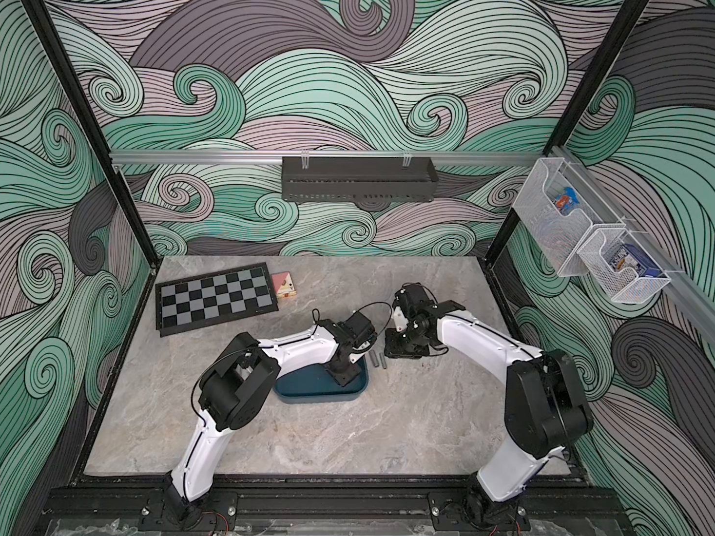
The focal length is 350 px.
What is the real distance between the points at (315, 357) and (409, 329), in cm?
24.6
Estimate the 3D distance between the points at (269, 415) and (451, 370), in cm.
50.5
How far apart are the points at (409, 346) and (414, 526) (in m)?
0.366
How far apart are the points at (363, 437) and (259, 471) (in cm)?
25.6
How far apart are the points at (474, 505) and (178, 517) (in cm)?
53.8
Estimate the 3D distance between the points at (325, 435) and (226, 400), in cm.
40.6
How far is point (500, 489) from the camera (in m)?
0.609
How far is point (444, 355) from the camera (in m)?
0.753
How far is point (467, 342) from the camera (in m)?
0.599
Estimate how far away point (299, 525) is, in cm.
73.1
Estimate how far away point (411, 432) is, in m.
0.862
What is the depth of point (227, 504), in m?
0.752
